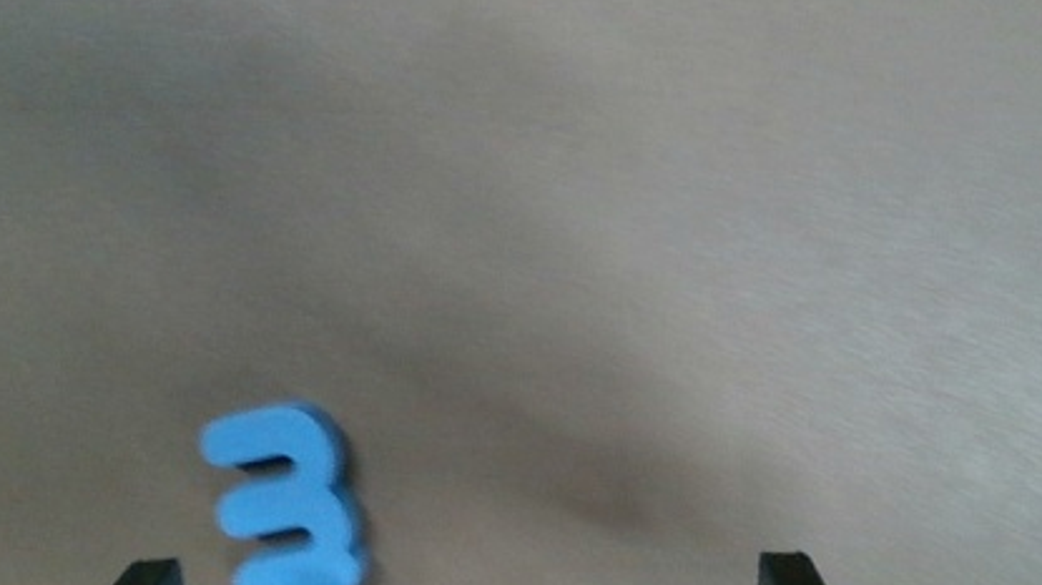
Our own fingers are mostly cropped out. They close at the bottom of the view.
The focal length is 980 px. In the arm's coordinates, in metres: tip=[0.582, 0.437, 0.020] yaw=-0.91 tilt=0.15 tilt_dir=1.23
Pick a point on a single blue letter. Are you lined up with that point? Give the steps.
Single blue letter: at (284, 503)
Where the gripper would land: (489, 527)
Gap right in the image ≈ -0.036 m
Gap up in the image ≈ 0.008 m
Image right, in the arm's axes = (cos(yaw), sin(yaw)) = (cos(-0.91), sin(-0.91)) = (0.614, -0.790)
Image up, in the arm's axes = (-sin(yaw), cos(yaw)) = (0.790, 0.614)
Move = gap right × image right + gap up × image up = -0.036 × (0.614, -0.790) + 0.008 × (0.790, 0.614) = (-0.016, 0.033) m
Goal = tip + move = (0.582, 0.437) + (-0.016, 0.033) = (0.566, 0.470) m
Distance to move = √((-0.016)² + 0.033²) = 0.037 m
Lined up (within 0.02 m)? 0.037 ≥ 0.02, so no
